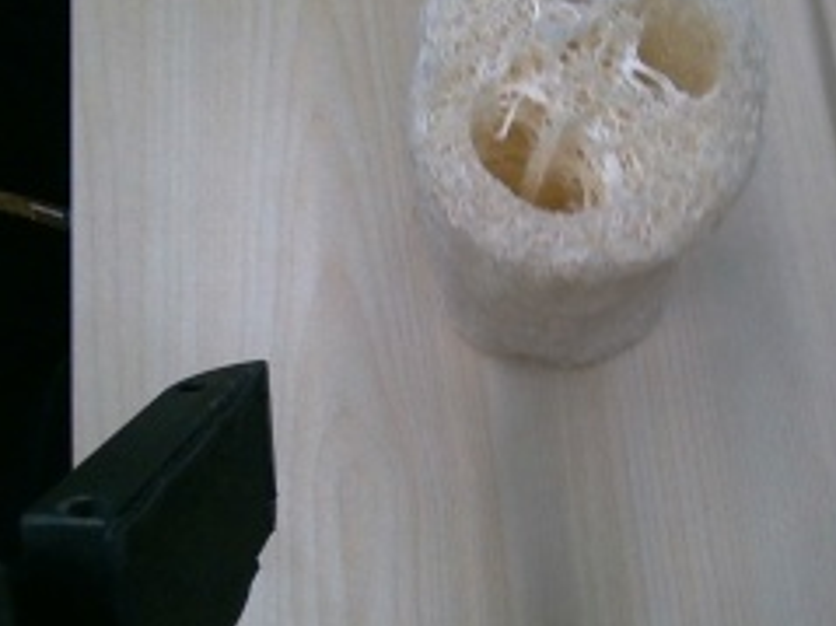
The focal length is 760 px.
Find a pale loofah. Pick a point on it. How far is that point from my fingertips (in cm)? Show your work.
Where the fingertips would meet: pixel (548, 390), depth ≈ 11.2 cm
Pale loofah: pixel (589, 78), depth ≈ 12.0 cm
Ahead = object depth - fingertip depth = 12.0 - 11.2 = 0.8 cm
Right of the fingertips ≈ 0.7 cm
Down from the fingertips ≈ -4.9 cm
Straight-line distance = sqrt(ahead^2 + right^2 + down^2) = sqrt(0.8^2 + 0.7^2 + (-4.9)^2) = 5.0 cm
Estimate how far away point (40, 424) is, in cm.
28.9
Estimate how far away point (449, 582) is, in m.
0.185
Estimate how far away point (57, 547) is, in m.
0.062
